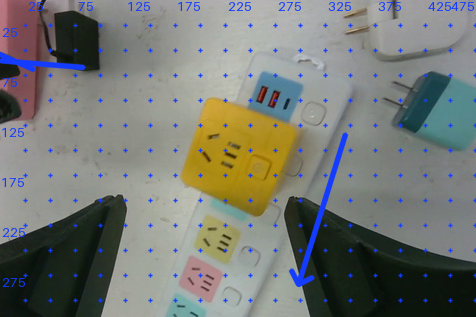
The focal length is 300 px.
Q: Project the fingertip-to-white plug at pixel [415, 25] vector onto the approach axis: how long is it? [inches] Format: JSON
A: {"estimate_in": 4.9}
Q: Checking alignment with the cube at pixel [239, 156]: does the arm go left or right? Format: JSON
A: {"estimate": "right"}
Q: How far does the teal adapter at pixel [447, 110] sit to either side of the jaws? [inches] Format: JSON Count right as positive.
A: {"right_in": 6.3}
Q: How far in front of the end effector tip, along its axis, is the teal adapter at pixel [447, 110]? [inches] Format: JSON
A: {"estimate_in": 2.8}
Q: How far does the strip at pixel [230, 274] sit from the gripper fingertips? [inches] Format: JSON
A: {"estimate_in": 5.2}
